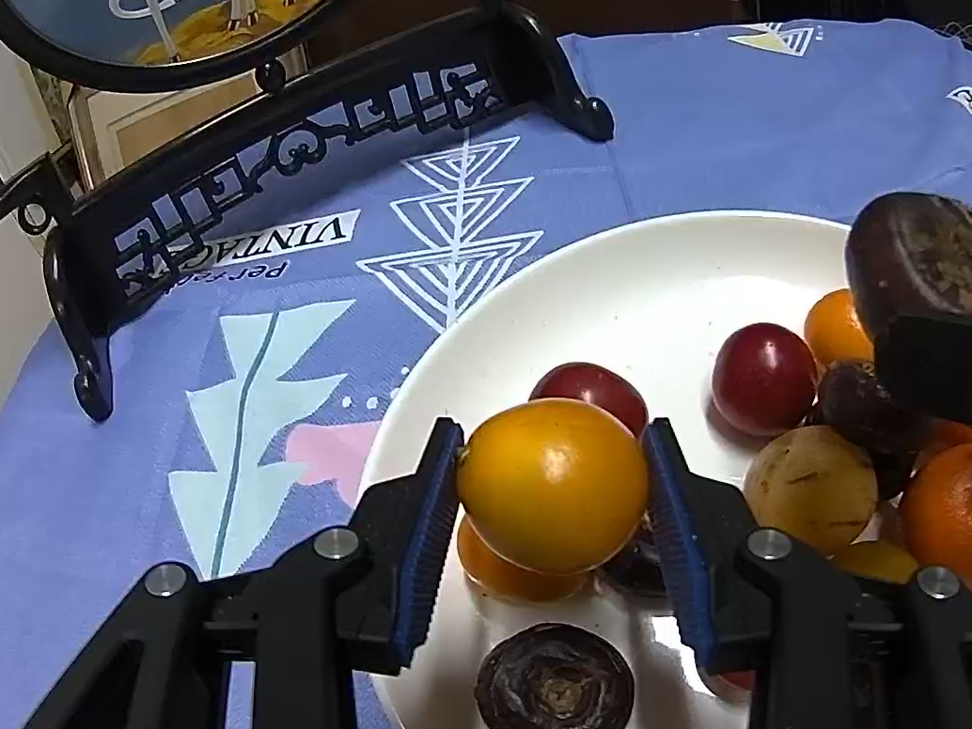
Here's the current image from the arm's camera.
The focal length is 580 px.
Hey, how wide's the orange fruit at (550, 478)? Use inches. Digits only.
Answer:
1.4
How far does the white plate at (644, 300) sit from the orange fruit at (550, 478)? Use inches. Digits only.
Answer:
5.9
